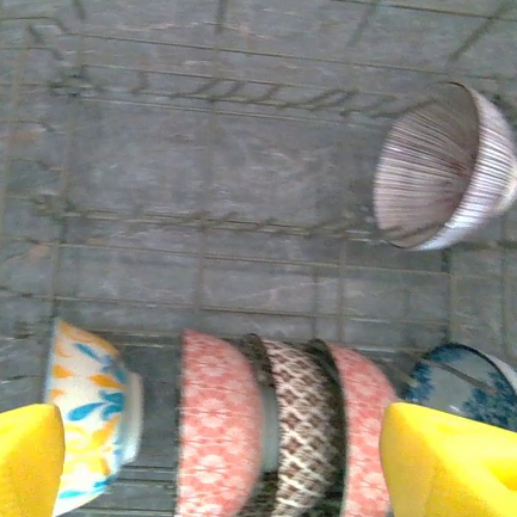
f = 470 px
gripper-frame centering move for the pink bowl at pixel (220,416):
Left: 0.1 centimetres, down: 10.3 centimetres.
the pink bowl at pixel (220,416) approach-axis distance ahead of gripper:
10.4 centimetres.
